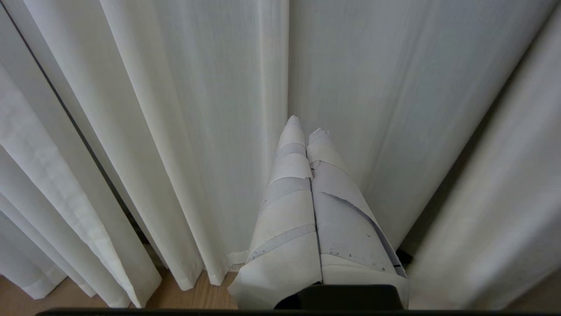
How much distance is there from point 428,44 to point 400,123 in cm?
15.6

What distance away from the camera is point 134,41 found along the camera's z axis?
1.509 feet

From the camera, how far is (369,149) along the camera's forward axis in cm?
58.7

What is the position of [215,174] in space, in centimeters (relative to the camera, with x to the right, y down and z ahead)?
(-16.8, 3.4, 72.6)

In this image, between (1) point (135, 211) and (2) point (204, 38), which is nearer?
(2) point (204, 38)

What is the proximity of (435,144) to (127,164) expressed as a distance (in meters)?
0.638

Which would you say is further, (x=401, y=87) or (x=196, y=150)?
(x=196, y=150)

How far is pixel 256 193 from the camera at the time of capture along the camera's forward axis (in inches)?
30.54

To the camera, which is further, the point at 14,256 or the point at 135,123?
the point at 14,256

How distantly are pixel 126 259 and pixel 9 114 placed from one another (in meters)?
0.469

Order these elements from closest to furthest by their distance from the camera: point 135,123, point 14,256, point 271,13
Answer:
point 271,13 → point 135,123 → point 14,256

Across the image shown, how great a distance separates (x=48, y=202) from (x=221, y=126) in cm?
40.6

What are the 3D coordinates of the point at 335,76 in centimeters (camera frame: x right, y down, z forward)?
(9.8, -15.7, 53.0)

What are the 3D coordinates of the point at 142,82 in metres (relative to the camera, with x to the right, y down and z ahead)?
(-0.246, -0.139, 0.499)

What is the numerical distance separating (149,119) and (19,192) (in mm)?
327

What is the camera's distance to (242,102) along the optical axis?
57.5 cm

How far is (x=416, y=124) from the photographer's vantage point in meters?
0.565

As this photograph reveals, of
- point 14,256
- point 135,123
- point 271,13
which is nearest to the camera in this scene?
point 271,13

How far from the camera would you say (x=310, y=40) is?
0.480m

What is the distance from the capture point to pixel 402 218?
75.3 cm

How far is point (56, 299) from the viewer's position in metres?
0.931

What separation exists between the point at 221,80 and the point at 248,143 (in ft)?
0.526

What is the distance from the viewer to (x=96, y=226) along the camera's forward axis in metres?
0.637
